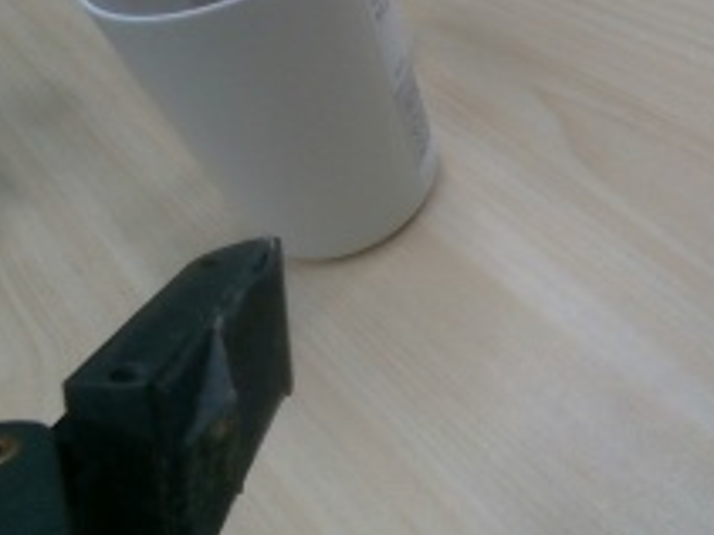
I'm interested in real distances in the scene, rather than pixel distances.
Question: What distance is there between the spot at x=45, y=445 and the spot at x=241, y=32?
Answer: Somewhere around 12.5 cm.

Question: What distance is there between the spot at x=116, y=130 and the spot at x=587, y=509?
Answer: Somewhere around 24.7 cm.

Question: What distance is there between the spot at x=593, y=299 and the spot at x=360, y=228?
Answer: Somewhere around 7.4 cm.

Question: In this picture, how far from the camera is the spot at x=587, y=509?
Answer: Looks like 17.1 cm.

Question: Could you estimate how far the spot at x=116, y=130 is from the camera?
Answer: Maybe 32.6 cm.

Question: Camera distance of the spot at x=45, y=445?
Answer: Its depth is about 6.8 cm.

